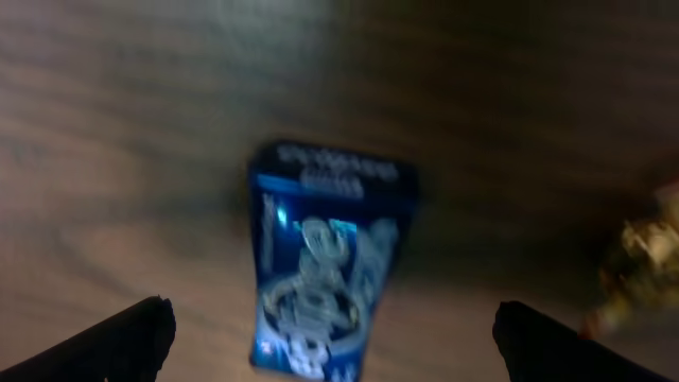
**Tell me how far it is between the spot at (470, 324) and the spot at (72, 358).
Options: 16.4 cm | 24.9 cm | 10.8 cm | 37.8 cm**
10.8 cm

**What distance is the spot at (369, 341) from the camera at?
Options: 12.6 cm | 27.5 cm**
12.6 cm

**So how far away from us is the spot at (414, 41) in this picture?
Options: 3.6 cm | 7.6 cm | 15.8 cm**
7.6 cm

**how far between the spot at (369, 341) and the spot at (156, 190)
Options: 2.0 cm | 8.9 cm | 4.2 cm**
8.9 cm

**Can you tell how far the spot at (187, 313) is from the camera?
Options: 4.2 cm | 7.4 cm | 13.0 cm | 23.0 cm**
13.0 cm

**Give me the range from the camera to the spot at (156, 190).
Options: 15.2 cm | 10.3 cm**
10.3 cm

